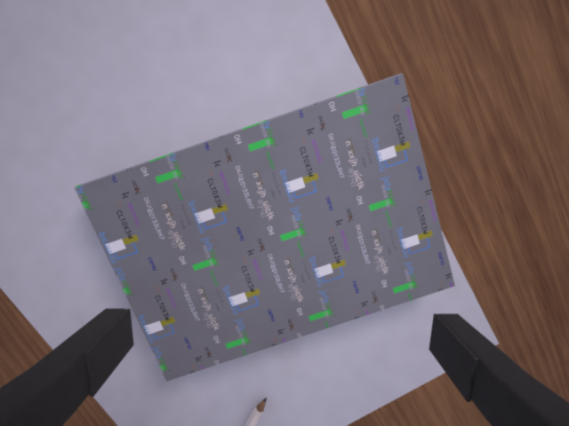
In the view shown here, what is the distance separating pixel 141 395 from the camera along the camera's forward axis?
0.229m

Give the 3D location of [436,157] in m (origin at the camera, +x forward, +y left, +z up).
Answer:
(0.204, -0.105, 0.039)

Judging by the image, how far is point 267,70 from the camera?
7.48 inches

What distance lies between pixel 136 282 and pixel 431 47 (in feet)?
0.798

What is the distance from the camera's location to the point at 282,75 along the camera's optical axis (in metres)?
0.191

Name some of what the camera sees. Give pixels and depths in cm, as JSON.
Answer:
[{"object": "book", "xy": [274, 229], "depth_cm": 18.5}]

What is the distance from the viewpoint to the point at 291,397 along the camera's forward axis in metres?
0.234

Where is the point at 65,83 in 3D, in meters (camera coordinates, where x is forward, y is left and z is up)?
(0.187, 0.139, 0.082)

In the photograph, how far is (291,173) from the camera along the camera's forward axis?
0.587 ft

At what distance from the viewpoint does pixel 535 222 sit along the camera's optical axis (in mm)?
216

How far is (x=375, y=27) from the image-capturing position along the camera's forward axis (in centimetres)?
18.8

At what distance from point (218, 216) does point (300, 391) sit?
6.21 inches

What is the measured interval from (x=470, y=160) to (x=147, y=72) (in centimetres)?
22.4

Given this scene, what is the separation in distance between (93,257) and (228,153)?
126 mm

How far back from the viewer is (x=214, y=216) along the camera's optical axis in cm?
18.2
